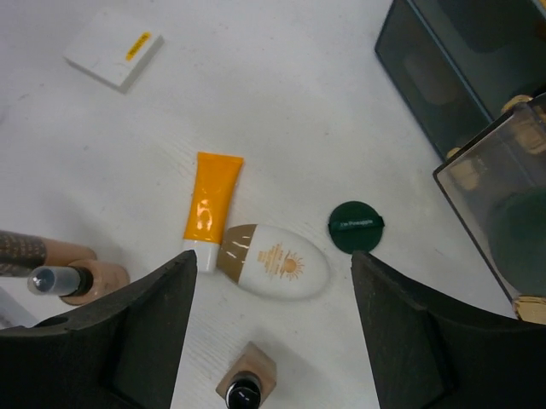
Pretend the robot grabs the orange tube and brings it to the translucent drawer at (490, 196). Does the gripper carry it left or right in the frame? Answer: Right
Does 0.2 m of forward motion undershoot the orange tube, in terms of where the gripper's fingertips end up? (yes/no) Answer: No
